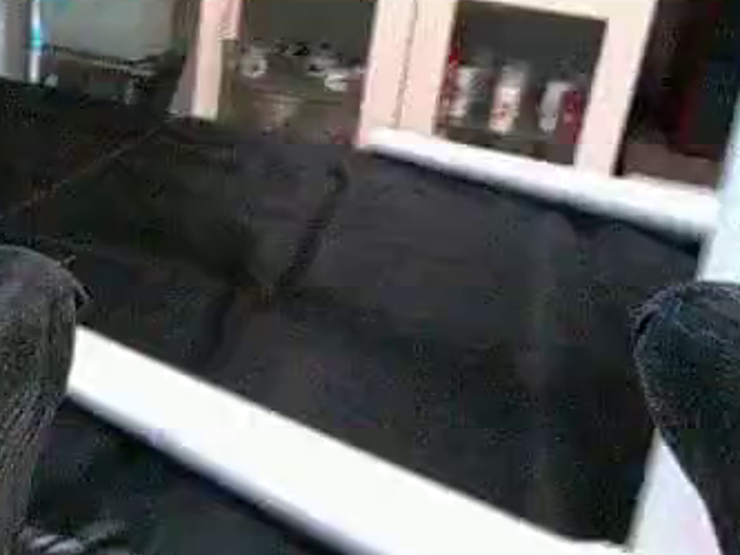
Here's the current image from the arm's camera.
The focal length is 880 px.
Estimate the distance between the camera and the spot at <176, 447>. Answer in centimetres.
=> 31.7
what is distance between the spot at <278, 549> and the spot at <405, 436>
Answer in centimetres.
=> 10.1
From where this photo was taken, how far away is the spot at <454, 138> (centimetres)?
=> 149.0
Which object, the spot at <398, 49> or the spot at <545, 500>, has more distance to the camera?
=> spot at <398, 49>
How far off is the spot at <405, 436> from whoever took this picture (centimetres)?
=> 37.6
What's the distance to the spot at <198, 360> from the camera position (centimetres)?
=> 40.5
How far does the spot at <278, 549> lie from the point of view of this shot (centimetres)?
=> 28.8
